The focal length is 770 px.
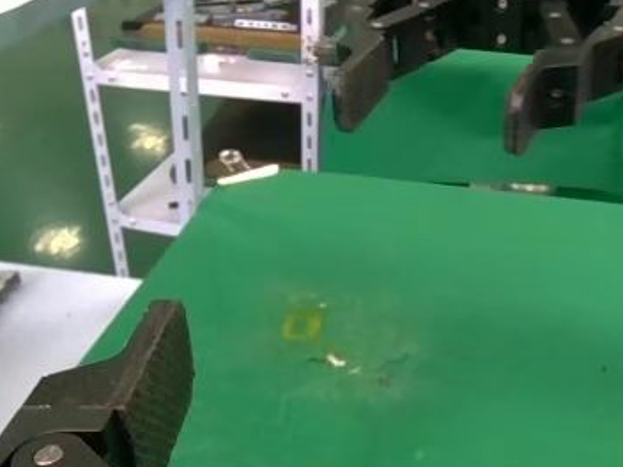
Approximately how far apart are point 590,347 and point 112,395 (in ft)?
1.90

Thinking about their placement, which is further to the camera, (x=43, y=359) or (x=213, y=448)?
(x=43, y=359)

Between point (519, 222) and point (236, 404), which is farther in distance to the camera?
point (519, 222)

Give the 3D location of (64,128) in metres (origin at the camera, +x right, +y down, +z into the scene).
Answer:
(-0.913, -0.389, 2.983)

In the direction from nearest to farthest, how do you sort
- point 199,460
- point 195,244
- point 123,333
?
point 199,460 < point 123,333 < point 195,244

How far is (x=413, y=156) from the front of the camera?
141.1 cm

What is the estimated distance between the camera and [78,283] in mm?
923

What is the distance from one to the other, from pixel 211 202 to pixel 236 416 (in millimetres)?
338

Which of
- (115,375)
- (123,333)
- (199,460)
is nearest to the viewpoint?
(115,375)

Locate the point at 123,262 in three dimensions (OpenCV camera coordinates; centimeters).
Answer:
(-41.0, 6.7, 173.4)

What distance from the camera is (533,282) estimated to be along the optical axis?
0.72 metres

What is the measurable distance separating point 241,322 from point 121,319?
0.10 metres

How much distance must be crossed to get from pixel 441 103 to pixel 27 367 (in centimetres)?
84.2

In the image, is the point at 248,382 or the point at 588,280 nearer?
the point at 248,382

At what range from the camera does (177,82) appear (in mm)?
795

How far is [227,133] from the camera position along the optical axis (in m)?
2.61

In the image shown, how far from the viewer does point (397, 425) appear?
1.828ft

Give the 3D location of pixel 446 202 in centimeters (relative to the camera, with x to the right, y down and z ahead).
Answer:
(15.4, -3.4, 86.4)

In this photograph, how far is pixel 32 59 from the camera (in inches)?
143.47

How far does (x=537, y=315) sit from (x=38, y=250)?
72.99 inches

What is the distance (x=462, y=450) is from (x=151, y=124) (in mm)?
2544

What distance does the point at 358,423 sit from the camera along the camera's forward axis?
55.7cm

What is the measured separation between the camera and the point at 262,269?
736 mm
